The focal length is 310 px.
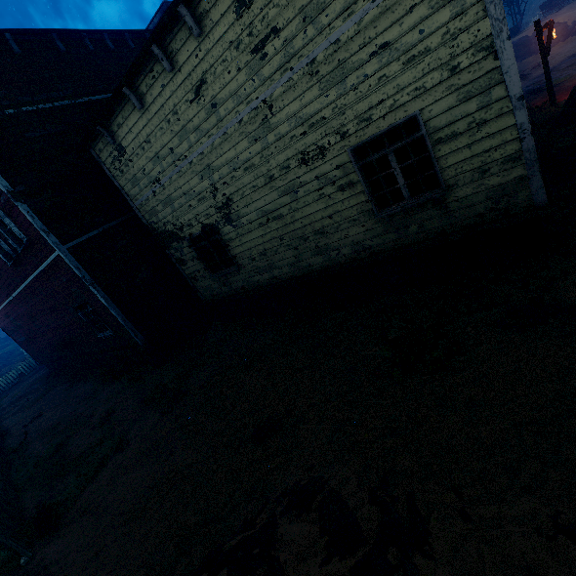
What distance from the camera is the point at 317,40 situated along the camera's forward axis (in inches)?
213

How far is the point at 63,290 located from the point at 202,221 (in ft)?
21.4

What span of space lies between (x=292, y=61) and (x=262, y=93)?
86 centimetres

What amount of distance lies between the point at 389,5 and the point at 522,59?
37.3 m

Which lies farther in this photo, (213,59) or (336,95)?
(213,59)

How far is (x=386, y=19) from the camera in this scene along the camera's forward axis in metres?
4.84

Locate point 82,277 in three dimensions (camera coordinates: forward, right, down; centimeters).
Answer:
(1024, -661, -33)

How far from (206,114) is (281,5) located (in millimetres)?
2674

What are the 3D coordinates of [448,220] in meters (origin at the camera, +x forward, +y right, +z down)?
(6.04, 3.14, -1.32)

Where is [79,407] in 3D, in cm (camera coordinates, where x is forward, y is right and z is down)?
(1243, -820, 472)

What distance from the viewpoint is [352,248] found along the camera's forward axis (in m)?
7.41

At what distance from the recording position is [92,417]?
35.6 ft

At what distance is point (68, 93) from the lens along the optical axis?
11.0 meters

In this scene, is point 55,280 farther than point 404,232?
Yes

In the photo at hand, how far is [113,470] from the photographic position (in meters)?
7.31

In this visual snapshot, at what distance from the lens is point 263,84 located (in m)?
6.27

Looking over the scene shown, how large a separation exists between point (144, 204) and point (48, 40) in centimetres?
676

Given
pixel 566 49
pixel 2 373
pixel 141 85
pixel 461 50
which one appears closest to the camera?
pixel 461 50

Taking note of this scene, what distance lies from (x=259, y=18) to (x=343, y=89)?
6.37 feet

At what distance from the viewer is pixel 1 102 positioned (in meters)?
9.57

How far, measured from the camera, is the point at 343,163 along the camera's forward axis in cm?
638

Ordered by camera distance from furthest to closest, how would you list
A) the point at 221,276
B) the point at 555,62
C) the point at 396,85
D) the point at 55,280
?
the point at 555,62 > the point at 55,280 > the point at 221,276 > the point at 396,85

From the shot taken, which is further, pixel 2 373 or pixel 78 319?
pixel 2 373
